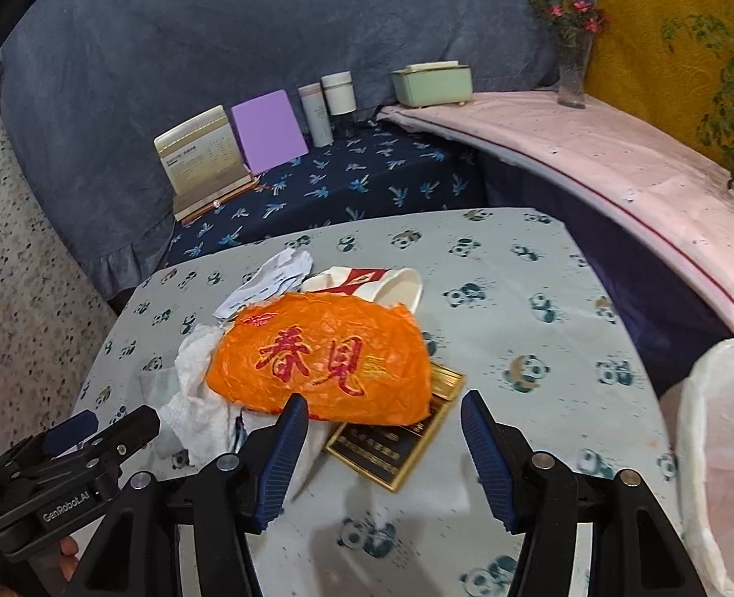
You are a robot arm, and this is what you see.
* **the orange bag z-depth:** 18.5 centimeters.
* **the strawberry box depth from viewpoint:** Not in view.
